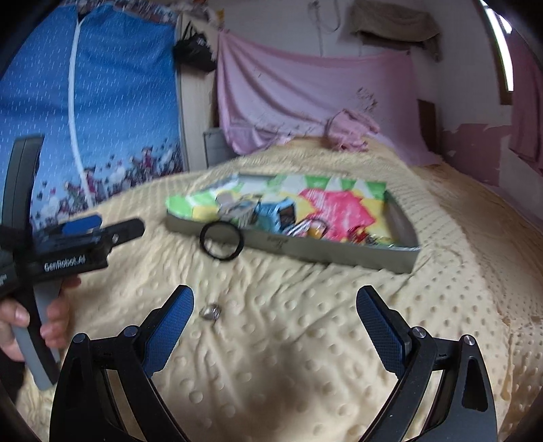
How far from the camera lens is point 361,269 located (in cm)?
21.1

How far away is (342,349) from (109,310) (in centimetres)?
23.5

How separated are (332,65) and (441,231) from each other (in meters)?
1.696

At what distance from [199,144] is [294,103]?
0.793 meters

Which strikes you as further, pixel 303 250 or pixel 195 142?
pixel 195 142

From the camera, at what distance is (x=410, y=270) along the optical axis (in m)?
0.198

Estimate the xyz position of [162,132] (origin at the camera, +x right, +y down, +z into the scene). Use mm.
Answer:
(-633, -552, 976)

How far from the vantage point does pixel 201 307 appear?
18.5 centimetres

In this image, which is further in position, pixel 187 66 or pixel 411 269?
pixel 187 66

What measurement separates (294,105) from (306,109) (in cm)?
10.1

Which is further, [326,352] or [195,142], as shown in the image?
[195,142]

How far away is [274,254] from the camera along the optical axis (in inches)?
9.63

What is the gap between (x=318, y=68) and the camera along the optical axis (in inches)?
51.74

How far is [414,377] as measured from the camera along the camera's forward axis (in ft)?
0.134

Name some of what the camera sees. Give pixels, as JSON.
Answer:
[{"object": "small ring", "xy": [210, 311]}]

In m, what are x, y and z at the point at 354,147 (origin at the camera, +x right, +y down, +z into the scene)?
(0.438, -0.440, 1.008)

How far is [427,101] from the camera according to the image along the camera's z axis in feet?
3.710

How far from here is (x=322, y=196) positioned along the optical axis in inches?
16.07
